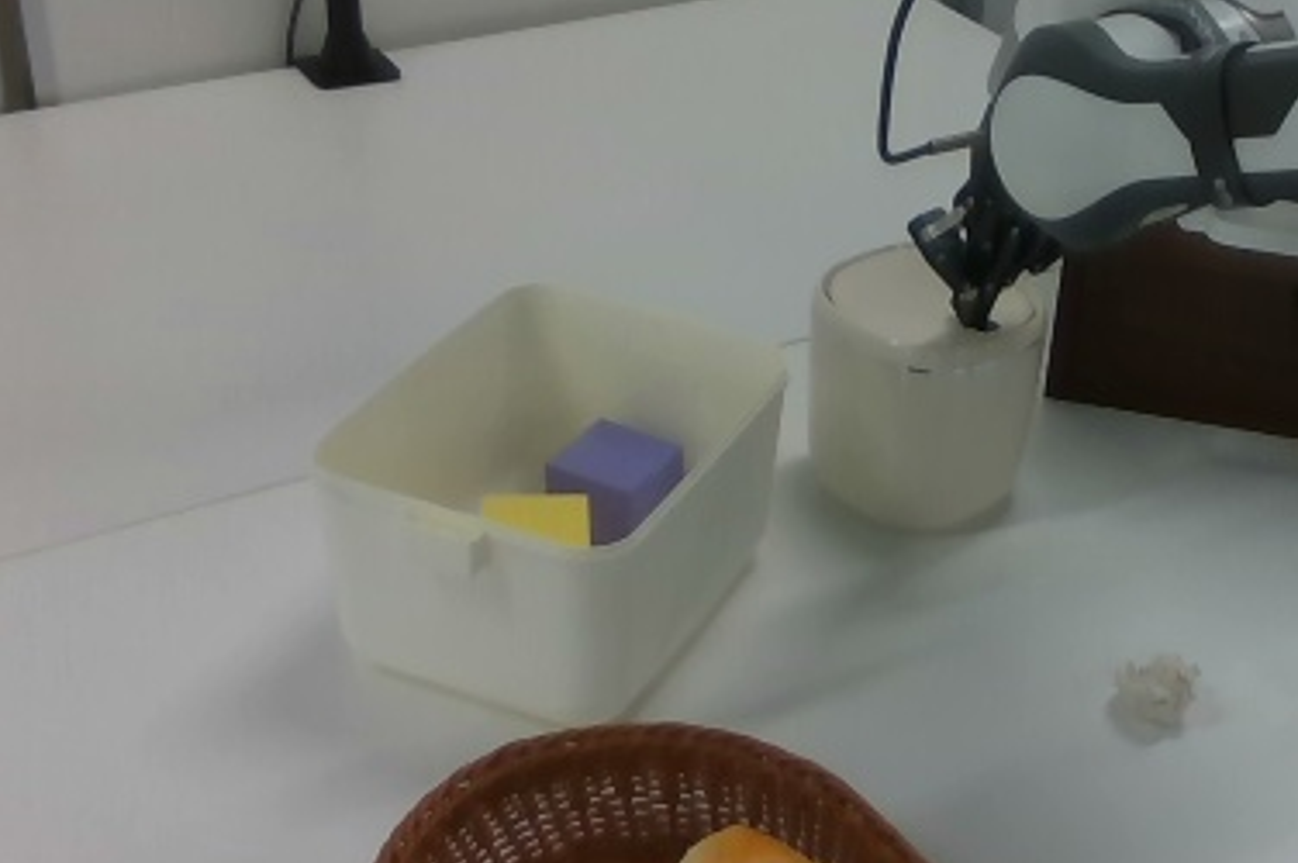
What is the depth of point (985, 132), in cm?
112.0
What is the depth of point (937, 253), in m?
1.15
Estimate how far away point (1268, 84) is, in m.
0.84
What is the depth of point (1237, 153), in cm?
85.6
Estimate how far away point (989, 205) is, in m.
1.14
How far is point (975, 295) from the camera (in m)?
1.23
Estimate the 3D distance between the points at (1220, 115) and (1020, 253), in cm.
35.0
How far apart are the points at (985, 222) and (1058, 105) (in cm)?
24.1
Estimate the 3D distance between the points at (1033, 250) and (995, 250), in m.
0.03
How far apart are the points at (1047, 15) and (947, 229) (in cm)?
15.8
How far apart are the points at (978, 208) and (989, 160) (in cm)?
3.3
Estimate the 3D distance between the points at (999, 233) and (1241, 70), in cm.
33.4
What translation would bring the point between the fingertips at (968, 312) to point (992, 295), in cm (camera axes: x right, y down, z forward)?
1.4, -0.8, -2.5
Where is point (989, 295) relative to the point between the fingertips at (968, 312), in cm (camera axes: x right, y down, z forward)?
1.1, -0.7, -3.0
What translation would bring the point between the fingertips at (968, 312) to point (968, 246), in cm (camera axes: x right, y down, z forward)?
-0.1, -3.3, -5.0
